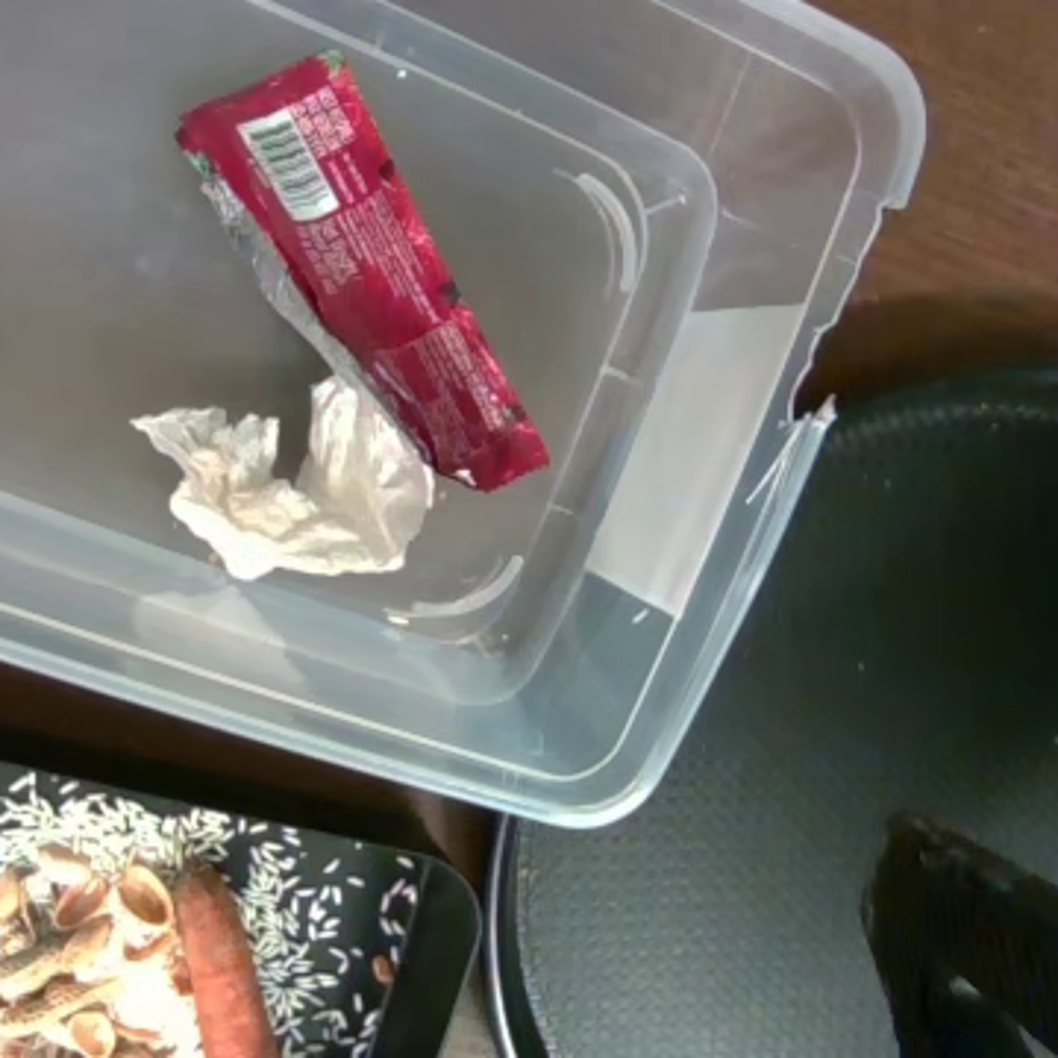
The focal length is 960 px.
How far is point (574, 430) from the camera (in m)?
0.311
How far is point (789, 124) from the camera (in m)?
0.231
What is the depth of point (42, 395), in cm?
28.9
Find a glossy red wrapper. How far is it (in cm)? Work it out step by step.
Location: (354, 265)
Edge pixels: (252, 83), (459, 479)
Apparent size = √((459 − 252)² + (479 − 83)²) = 447 px
Actual size ≈ 12.8 cm
Depth = focal length × actual size / apparent size = 960 × 12.8 / 447 = 27.5 cm
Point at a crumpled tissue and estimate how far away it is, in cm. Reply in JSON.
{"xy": [286, 495], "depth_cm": 26.7}
